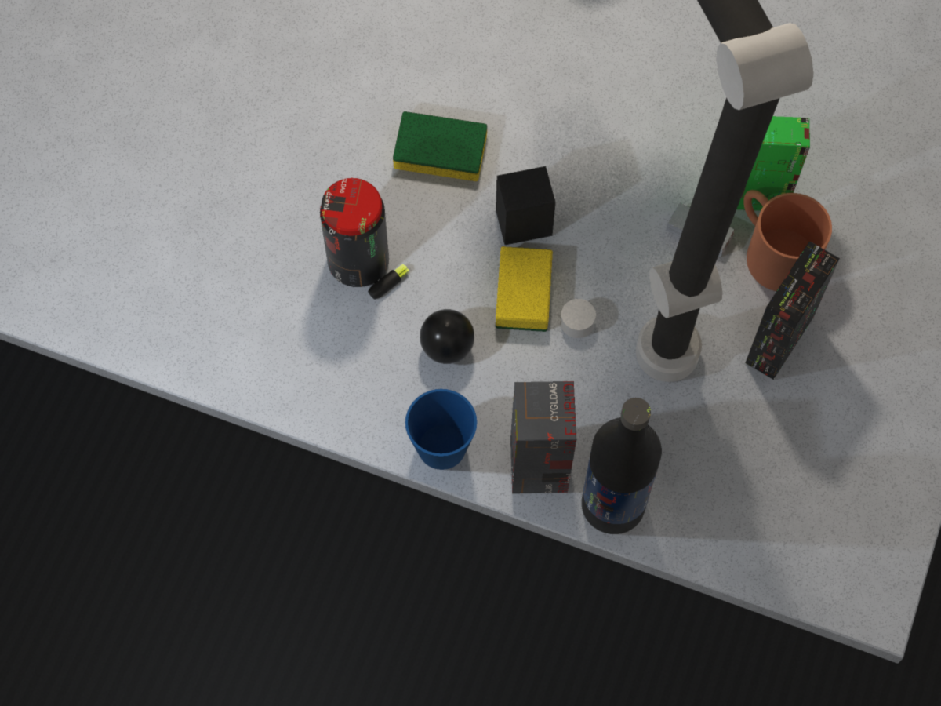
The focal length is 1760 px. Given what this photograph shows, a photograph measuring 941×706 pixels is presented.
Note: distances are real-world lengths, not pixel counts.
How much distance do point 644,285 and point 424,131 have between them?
0.34 metres

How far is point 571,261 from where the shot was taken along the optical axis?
2.21 metres

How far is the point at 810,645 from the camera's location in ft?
8.67

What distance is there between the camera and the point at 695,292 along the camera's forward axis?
194.3 centimetres

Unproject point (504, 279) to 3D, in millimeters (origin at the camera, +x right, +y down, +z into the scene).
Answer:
(42, -90, 2165)

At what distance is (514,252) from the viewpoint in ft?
7.15

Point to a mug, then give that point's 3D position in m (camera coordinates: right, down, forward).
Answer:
(783, 234), at (0.395, -0.150, 2.221)

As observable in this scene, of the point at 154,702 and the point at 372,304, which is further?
the point at 154,702

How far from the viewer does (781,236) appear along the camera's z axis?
2.22 m

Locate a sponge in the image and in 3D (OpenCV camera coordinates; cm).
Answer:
[440, 146], at (-3.8, -26.3, 224.2)

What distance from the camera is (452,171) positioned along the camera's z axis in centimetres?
223.8

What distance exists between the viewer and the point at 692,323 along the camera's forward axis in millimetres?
2034

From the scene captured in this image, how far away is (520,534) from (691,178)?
706 millimetres

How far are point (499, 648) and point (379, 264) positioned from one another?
2.450 feet

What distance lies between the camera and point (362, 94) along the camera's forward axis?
2.30 meters

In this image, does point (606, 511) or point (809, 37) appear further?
point (809, 37)

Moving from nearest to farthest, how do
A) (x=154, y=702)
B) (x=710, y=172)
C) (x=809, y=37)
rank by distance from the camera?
(x=710, y=172), (x=809, y=37), (x=154, y=702)

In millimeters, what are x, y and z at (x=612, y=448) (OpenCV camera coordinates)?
(151, 101, 1875)

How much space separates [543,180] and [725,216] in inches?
17.09
